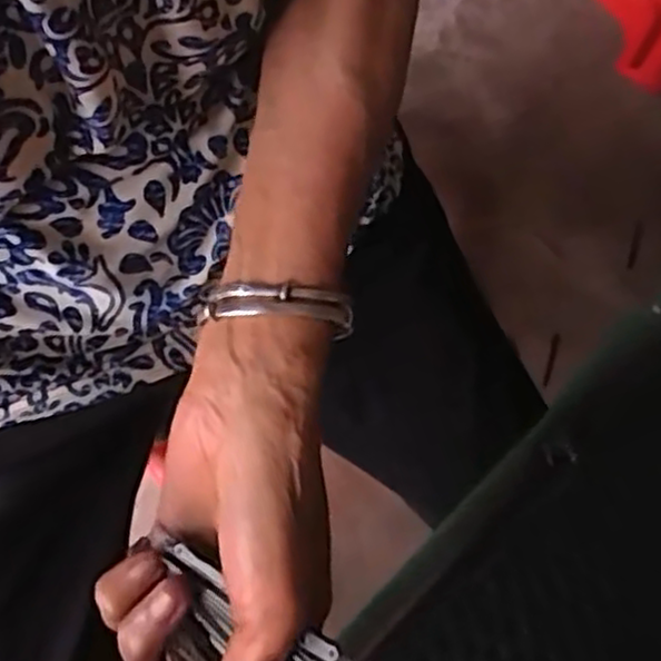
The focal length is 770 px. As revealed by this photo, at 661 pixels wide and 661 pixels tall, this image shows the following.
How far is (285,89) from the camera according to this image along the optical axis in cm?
32.0

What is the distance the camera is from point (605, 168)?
1.063 meters

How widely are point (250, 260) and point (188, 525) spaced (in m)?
0.102

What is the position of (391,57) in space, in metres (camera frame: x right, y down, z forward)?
(0.027, -0.122, 0.323)

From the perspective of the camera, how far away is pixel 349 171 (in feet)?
1.019

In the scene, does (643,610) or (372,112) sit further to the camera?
(643,610)

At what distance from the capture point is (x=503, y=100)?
1069mm

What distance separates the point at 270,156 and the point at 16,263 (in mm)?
135

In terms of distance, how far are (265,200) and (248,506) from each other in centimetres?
11.4

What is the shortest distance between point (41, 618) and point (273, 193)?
0.307 metres

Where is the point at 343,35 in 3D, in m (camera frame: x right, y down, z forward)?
(0.005, -0.129, 0.313)

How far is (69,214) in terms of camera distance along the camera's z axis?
35.7 cm

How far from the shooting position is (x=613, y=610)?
0.367m

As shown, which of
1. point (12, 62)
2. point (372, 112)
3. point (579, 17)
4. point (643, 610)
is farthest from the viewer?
point (579, 17)

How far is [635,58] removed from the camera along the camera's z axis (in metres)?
1.019

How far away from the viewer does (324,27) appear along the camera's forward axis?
1.043 ft

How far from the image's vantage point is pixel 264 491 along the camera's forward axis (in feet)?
0.904

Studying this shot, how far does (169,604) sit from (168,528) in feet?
0.104

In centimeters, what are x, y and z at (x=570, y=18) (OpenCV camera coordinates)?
(37.3, -48.6, 110.7)

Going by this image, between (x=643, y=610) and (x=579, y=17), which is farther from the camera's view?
(x=579, y=17)

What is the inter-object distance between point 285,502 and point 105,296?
0.557 feet

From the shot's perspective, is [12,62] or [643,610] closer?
[12,62]

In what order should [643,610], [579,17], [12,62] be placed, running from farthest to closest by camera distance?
[579,17], [643,610], [12,62]
